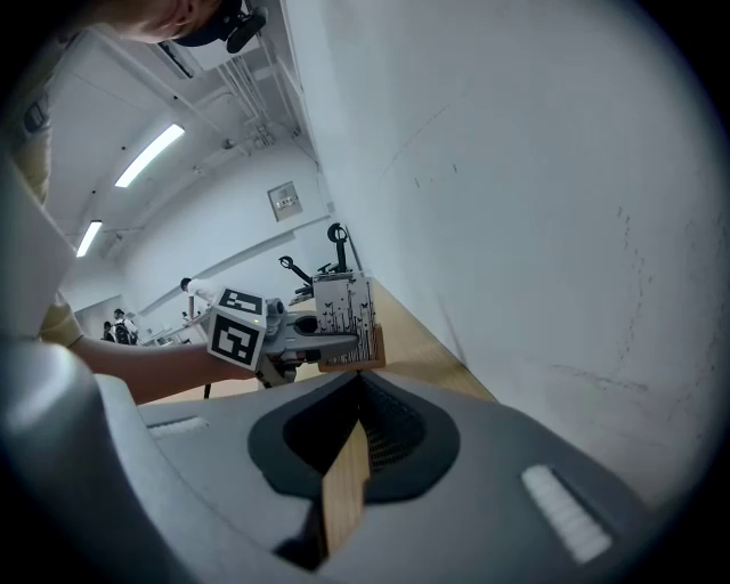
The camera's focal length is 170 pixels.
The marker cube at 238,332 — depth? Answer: ~15.8 centimetres
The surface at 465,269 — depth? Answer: ~15.8 centimetres
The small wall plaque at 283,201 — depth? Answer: ~245.8 centimetres
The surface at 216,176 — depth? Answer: ~212.4 centimetres
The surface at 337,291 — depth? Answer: ~22.4 centimetres
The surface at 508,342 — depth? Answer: ~12.2 centimetres
